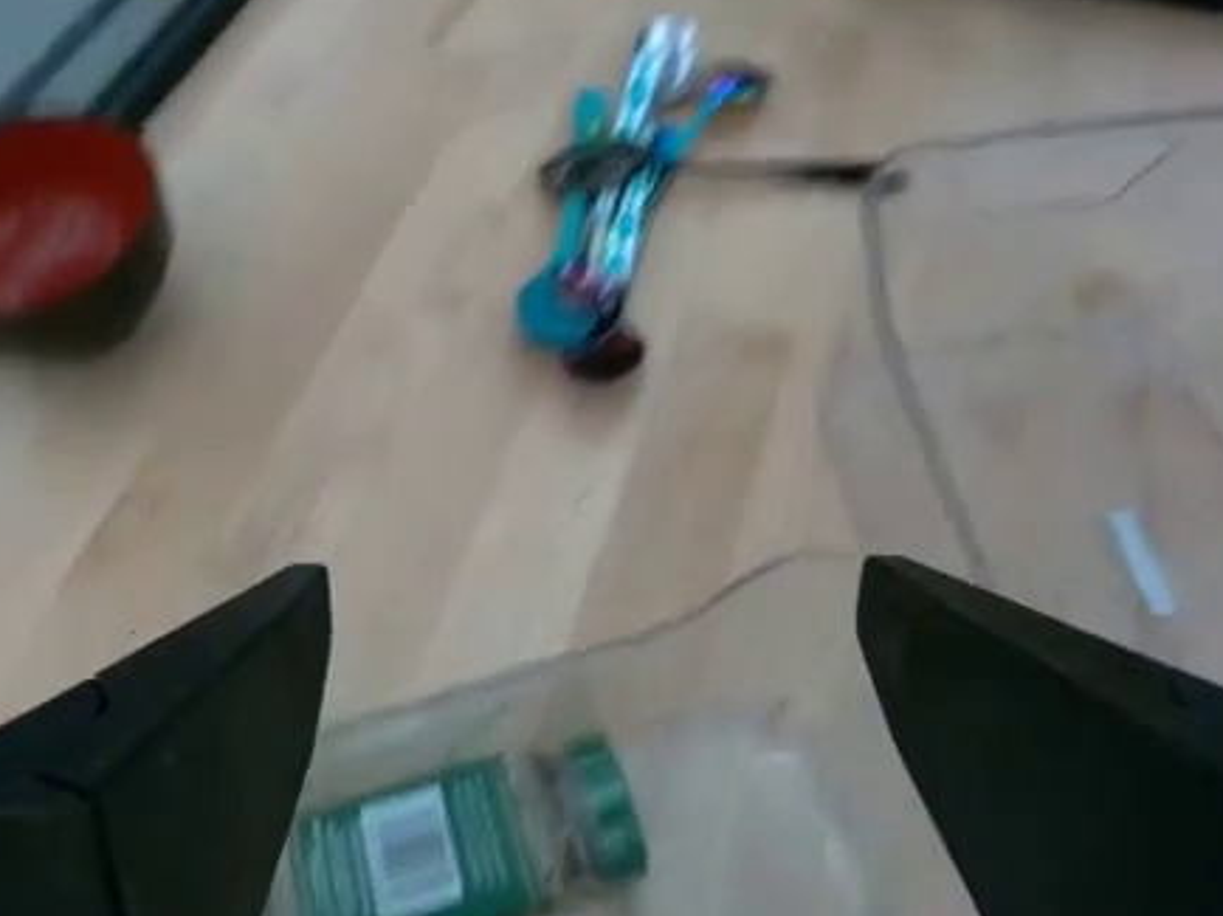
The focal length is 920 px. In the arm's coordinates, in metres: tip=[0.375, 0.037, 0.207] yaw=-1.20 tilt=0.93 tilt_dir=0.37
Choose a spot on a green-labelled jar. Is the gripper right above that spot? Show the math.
Green-labelled jar: at (472, 821)
Where the gripper would land: (545, 834)
Error right in the picture ≈ -0.020 m
Error up in the picture ≈ 0.004 m
Picture right, in the arm's axes = (cos(yaw), sin(yaw)) = (cos(-1.20), sin(-1.20)) = (0.362, -0.932)
Picture up, in the arm's axes = (-sin(yaw), cos(yaw)) = (0.932, 0.362)
Move = error right × picture right + error up × picture up = -0.020 × (0.362, -0.932) + 0.004 × (0.932, 0.362) = (-0.004, 0.020) m
New position = tip + move = (0.375, 0.037) + (-0.004, 0.020) = (0.371, 0.057) m
Length of the move = √((-0.004)² + 0.020²) = 0.02040 m
Lined up (within 0.02 m)? 0.02040 ≥ 0.02, so no
